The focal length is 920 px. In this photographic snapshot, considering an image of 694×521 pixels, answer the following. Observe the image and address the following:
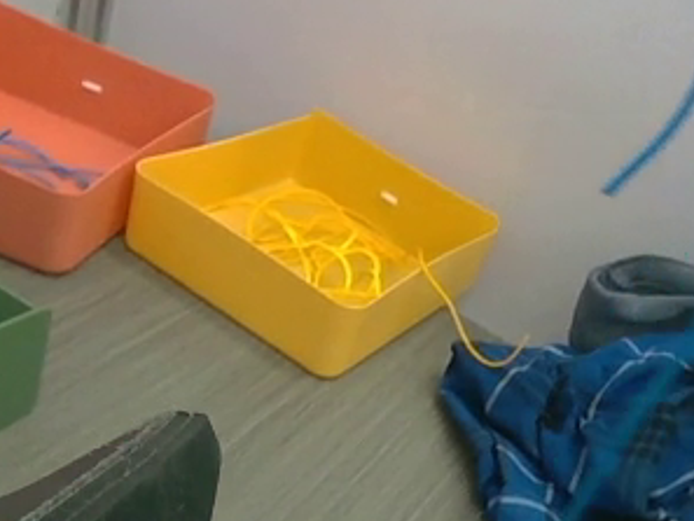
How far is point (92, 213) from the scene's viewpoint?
23.20 inches

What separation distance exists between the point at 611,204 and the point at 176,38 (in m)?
0.400

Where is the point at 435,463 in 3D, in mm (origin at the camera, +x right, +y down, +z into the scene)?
(53, 121, 541)

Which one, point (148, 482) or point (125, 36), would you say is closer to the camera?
point (148, 482)

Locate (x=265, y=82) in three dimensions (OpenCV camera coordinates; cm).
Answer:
(-6.4, -14.5, 79.0)

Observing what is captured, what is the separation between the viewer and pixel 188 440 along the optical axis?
0.457 ft

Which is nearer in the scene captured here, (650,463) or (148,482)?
(148,482)

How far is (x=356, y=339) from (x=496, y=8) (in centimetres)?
26.9

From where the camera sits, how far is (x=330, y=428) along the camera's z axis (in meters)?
0.542

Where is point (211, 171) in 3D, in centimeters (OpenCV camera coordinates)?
(-9.3, -6.2, 68.2)

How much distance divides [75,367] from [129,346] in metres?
0.036

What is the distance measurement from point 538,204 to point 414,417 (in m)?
0.211

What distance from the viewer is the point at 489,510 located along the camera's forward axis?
500 millimetres

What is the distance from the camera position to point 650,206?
64.4cm

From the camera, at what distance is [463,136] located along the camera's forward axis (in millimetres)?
708

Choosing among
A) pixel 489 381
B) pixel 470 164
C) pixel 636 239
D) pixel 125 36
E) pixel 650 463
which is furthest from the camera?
pixel 125 36

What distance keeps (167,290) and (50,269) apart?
0.069 meters

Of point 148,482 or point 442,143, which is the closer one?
point 148,482

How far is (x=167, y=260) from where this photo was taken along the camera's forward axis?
61.8 cm

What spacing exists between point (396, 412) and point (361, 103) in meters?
0.281

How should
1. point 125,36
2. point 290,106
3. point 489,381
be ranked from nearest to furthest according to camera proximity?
point 489,381 → point 290,106 → point 125,36

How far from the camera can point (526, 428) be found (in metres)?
0.534

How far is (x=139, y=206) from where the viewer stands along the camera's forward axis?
61.6cm
